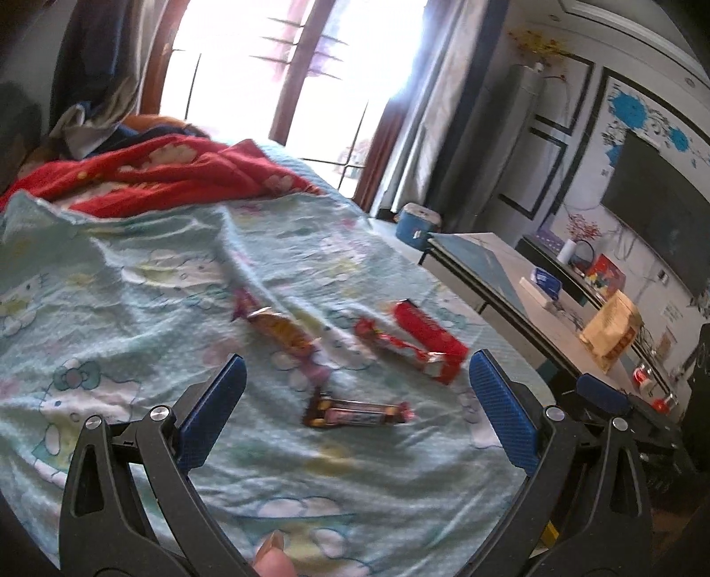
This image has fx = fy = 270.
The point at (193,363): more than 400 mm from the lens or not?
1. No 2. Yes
1
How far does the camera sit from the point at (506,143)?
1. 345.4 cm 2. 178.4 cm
2
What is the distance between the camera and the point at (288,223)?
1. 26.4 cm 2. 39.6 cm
2
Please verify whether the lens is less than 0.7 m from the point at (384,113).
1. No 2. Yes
1
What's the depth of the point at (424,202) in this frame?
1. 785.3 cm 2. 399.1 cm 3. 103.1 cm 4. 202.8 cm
4
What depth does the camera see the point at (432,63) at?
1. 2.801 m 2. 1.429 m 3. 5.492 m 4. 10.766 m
2
